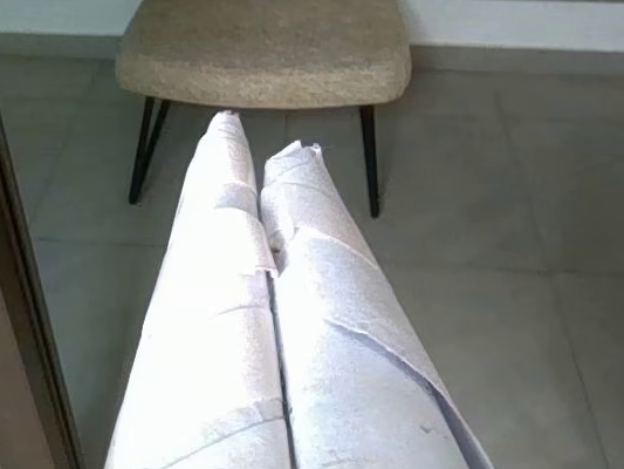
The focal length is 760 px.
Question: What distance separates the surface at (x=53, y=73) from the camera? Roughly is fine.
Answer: 2.12 meters

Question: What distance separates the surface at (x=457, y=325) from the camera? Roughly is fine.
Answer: 1.54 meters

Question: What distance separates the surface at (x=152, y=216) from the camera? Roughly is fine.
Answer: 1.73 meters

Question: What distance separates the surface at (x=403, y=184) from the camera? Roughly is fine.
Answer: 1.86 meters

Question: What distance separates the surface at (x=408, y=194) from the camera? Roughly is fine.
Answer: 1.83 meters

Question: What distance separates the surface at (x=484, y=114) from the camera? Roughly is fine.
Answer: 2.08 meters

